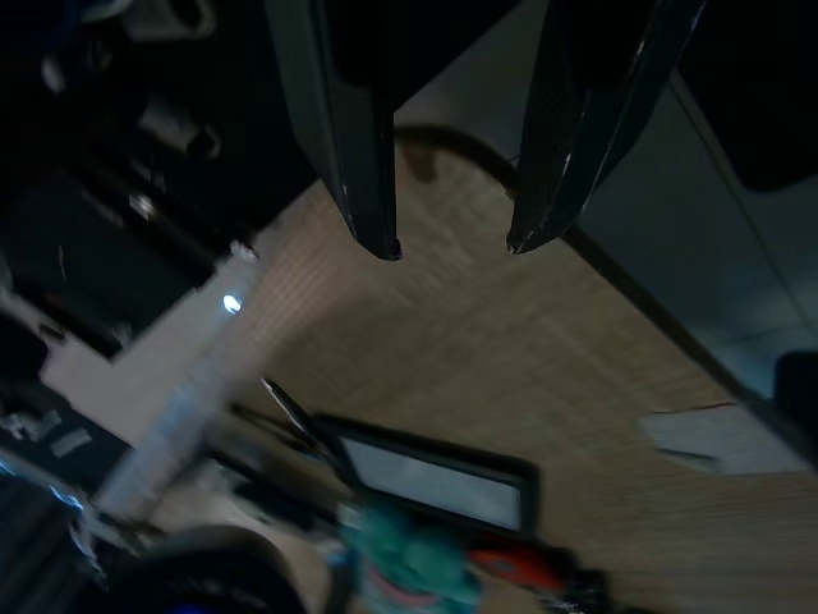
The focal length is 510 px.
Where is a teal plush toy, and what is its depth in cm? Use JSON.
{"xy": [413, 566], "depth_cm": 28.9}
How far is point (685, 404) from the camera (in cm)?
15.0
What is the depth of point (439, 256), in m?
0.14
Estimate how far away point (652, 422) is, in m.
0.16
